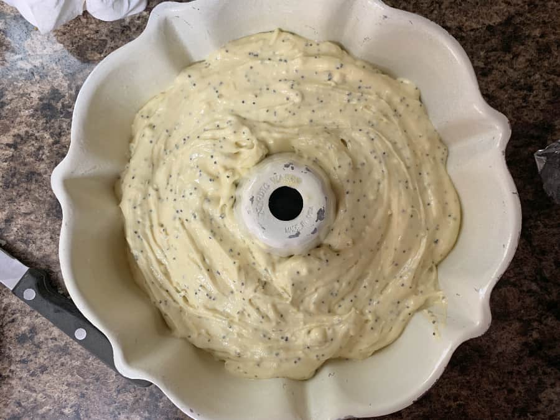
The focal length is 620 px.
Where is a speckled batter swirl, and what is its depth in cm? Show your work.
Location: (361, 182)
Opposite edges: (222, 48), (354, 356)
Span in the image = √((354 − 222)² + (356 − 48)²) = 335 px
Physical span ≈ 19.6 cm
Distance from the camera = focal length × physical span / span in the image = 620 × 19.6 / 335 = 36.3 cm
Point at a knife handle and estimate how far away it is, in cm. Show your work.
Location: (65, 317)
Opposite edges: (22, 277), (149, 385)
Span in the image = √((149 − 22)² + (385 − 277)²) = 167 px
Physical span ≈ 10.6 cm
Distance from the camera = focal length × physical span / span in the image = 620 × 10.6 / 167 = 39.4 cm
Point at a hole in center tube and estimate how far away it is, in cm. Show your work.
Location: (285, 203)
Opposite edges: (268, 205), (302, 201)
Span in the image = √((302 − 268)² + (205 − 201)²) = 34 px
Physical span ≈ 2.1 cm
Distance from the camera = focal length × physical span / span in the image = 620 × 2.1 / 34 = 38.3 cm
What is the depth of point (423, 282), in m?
0.37
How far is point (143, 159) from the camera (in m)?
0.37
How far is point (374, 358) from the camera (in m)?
0.37
